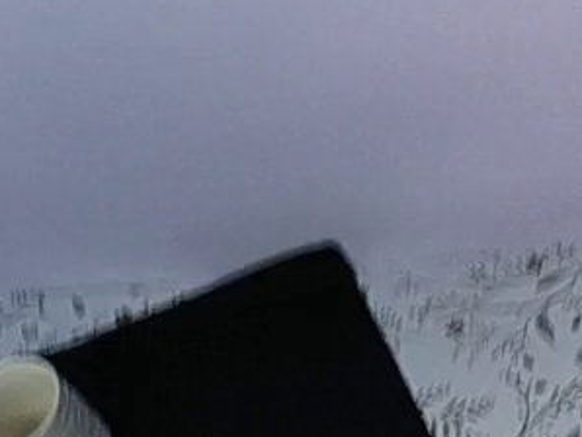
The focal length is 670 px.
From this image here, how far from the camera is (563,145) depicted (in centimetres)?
48.6

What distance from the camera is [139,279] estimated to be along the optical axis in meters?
0.60

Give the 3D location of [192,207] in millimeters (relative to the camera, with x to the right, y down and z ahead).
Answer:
(-84, -9, 563)

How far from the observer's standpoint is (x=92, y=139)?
52.0 cm

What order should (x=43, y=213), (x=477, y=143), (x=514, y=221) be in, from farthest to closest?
(x=43, y=213)
(x=514, y=221)
(x=477, y=143)

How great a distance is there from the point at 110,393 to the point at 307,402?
0.16 m

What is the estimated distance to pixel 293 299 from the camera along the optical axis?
1.774ft

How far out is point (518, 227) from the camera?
1.776 ft

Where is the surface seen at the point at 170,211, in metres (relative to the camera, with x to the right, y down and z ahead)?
(-0.103, -0.006, 0.568)

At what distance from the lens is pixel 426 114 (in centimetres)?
47.9

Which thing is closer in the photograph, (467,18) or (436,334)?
(467,18)

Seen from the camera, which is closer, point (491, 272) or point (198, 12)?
point (198, 12)

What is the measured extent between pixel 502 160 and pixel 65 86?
34.4cm

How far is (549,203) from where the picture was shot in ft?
1.73

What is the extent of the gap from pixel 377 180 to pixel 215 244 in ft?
0.52

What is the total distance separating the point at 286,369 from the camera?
491 millimetres

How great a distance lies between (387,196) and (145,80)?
0.695 feet

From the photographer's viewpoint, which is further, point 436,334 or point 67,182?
point 67,182

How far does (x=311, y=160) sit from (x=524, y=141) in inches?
6.55

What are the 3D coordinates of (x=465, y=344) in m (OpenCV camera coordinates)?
(0.129, 0.092, 0.472)

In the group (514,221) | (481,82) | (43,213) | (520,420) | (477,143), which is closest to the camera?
(520,420)

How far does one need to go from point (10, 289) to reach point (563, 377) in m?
0.52

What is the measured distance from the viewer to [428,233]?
55.8cm
